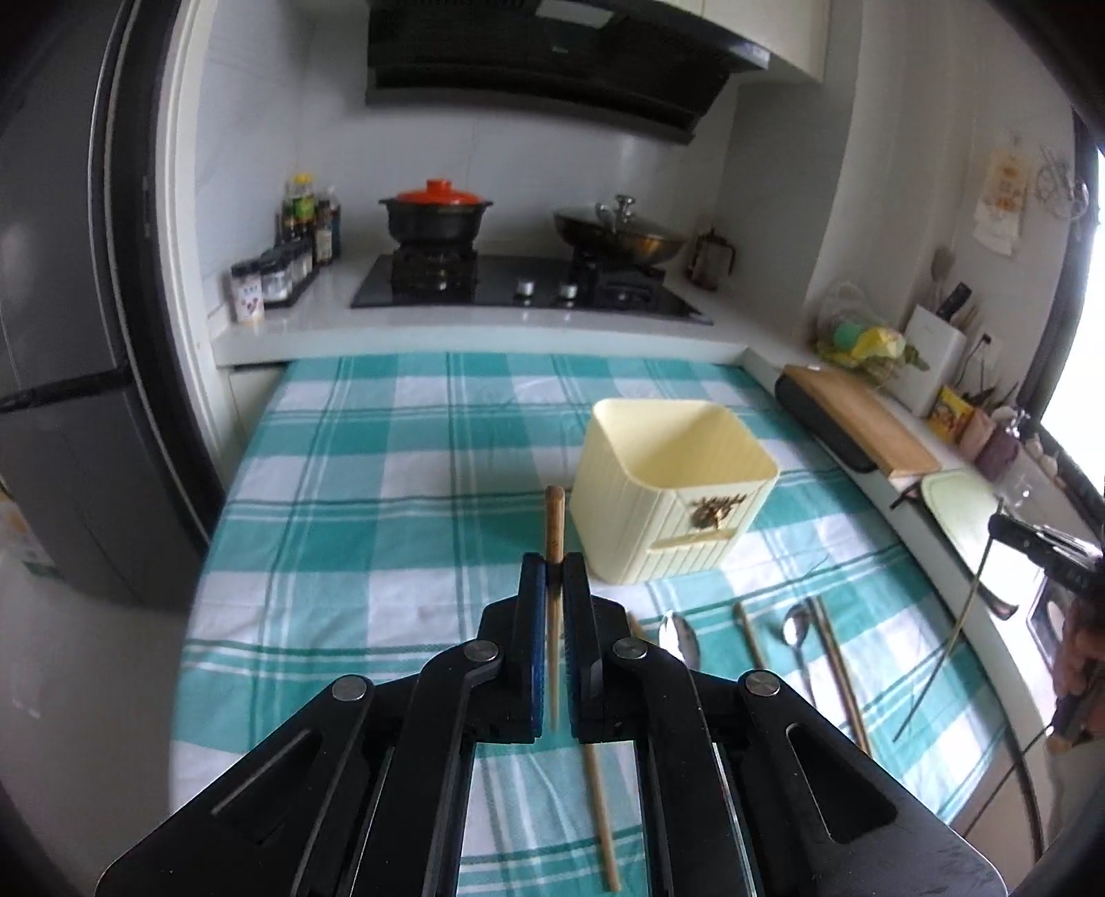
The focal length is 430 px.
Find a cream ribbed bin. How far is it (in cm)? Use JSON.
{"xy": [674, 515], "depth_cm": 33.2}
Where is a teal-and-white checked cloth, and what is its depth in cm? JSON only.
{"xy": [415, 484], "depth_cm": 45.2}
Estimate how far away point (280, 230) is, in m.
0.774
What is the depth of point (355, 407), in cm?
54.5
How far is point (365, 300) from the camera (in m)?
0.702
